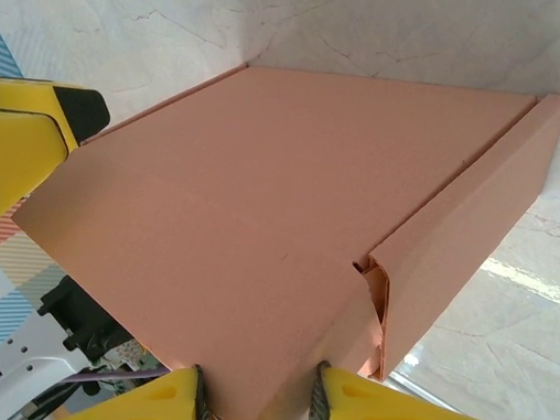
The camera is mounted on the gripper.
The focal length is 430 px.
**What forward distance along the gripper's pointing direction separates the fingertips from the box @ (x=270, y=216)?**
4.1 cm.

**Determine the lateral and vertical displacement of the end effector required to align it with the box @ (x=270, y=216) in the gripper's frame.**
Right by 0.3 cm, up by 2.2 cm.

